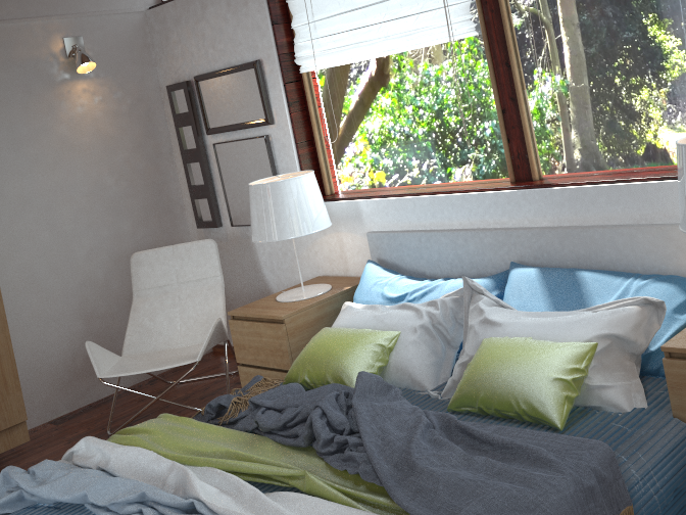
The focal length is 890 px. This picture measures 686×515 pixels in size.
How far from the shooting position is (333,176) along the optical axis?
190 inches

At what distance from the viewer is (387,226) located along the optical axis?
4414 millimetres

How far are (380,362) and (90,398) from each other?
93.5 inches

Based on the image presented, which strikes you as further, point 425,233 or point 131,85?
point 131,85

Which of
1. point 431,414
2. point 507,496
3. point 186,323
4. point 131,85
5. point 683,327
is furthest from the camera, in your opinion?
point 131,85

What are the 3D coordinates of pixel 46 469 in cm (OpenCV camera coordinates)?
(-101, 70, 325)

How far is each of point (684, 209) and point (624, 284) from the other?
61cm

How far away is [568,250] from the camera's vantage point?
3.63 meters

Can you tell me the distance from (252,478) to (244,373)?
1.58 m

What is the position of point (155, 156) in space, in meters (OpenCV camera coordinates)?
(-1.16, -0.62, 5.55)

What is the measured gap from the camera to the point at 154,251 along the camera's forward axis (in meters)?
5.08

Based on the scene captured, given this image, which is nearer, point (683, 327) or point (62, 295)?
point (683, 327)

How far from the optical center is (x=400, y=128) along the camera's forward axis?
436 centimetres

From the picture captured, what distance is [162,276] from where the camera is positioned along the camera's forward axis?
507 centimetres

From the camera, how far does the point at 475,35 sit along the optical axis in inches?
151

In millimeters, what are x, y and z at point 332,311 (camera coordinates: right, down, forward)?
(-49, 247, 4360)

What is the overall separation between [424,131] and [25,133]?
2.29 m

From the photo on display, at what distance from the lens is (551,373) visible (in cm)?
292

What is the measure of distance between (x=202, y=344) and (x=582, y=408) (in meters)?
2.43

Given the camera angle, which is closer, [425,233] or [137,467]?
[137,467]

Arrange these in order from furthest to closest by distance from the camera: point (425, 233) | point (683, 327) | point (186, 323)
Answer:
point (186, 323) → point (425, 233) → point (683, 327)

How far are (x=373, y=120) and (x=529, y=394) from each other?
1.97m

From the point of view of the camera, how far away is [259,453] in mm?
3053
